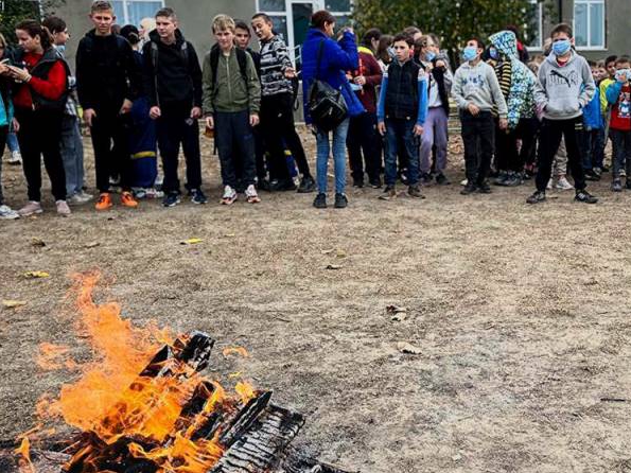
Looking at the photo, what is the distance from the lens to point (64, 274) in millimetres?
7066

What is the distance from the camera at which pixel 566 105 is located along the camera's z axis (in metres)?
8.79

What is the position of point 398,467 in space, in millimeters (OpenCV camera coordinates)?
(389, 1075, 3483)

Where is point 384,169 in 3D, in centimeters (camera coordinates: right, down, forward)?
(104, -102, 1116)

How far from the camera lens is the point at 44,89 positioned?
30.2ft

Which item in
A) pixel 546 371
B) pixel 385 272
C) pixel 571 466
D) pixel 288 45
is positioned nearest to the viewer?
pixel 571 466

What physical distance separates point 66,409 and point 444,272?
3.89 metres

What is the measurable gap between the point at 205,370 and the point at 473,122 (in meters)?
6.34

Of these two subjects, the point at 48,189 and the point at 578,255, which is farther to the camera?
the point at 48,189

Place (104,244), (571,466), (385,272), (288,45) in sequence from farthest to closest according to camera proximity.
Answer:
(288,45) → (104,244) → (385,272) → (571,466)

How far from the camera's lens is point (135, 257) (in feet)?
24.7

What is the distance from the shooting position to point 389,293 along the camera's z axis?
238 inches

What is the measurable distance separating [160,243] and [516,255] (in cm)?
368

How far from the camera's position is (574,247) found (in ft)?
23.4

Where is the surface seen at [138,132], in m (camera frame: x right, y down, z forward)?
(-2.36, -1.41, 10.36)

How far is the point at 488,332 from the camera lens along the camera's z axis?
504 centimetres

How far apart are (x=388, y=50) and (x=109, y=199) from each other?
14.8 ft

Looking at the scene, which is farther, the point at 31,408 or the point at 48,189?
the point at 48,189

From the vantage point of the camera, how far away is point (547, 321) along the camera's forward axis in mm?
5160

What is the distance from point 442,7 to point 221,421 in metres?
17.1

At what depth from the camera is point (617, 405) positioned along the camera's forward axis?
3.87m

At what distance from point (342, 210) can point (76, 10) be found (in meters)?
16.1

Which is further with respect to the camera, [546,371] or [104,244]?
[104,244]
